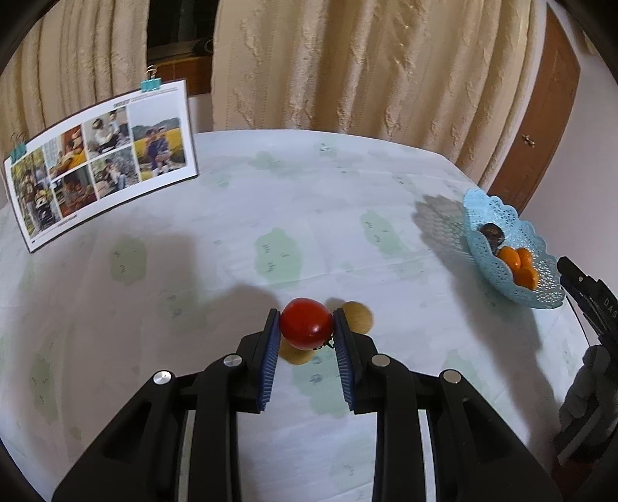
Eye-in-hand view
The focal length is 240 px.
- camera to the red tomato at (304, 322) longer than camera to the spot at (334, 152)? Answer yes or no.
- no
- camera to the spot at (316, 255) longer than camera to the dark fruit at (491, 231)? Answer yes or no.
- no
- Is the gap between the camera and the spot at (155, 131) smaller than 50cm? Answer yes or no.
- yes
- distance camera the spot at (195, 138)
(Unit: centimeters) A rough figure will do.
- around 33cm
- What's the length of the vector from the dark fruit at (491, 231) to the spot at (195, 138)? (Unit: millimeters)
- around 495mm
